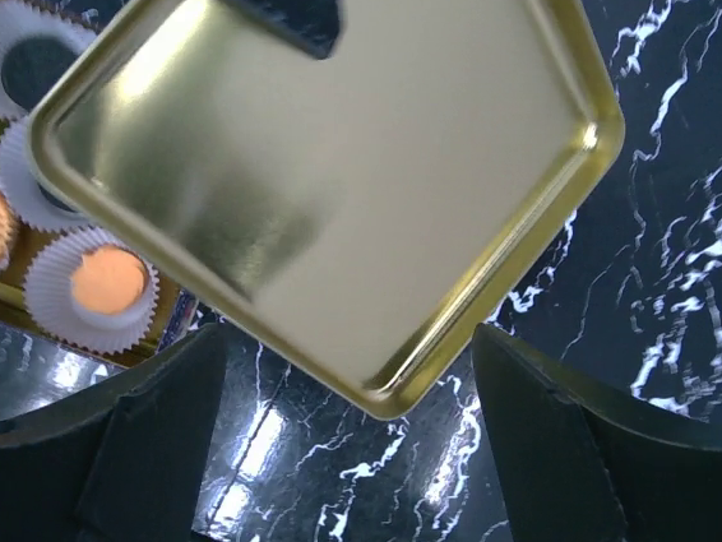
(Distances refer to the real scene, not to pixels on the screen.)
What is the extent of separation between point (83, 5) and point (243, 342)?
240 millimetres

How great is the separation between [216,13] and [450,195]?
4.54 inches

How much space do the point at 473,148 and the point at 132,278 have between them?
0.683ft

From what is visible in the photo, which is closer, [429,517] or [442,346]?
[442,346]

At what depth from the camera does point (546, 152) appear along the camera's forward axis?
0.232m

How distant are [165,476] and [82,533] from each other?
0.099ft

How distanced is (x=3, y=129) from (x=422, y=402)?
31.5cm

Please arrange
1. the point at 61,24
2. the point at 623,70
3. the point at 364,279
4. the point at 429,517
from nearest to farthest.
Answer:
1. the point at 364,279
2. the point at 61,24
3. the point at 429,517
4. the point at 623,70

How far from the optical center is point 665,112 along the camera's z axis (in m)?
0.372

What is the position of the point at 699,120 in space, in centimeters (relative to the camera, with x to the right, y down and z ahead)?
(25.5, -11.3, 37.6)

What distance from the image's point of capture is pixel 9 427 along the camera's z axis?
76 mm

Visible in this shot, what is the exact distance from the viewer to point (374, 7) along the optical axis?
0.570ft

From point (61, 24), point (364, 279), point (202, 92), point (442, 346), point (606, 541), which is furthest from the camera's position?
point (61, 24)

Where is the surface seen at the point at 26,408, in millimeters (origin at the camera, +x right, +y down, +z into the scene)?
(-209, 86, 306)

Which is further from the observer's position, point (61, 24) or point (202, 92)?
point (61, 24)

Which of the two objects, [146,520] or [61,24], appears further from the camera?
[61,24]

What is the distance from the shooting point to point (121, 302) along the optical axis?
292 mm

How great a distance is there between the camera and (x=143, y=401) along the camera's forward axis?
9.2 cm

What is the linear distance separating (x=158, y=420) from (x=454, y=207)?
0.511ft

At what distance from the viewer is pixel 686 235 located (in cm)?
37.2

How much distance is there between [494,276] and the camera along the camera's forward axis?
0.761ft

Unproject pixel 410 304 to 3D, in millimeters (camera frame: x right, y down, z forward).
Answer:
(22, 15, 221)

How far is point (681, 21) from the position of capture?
1.235 feet
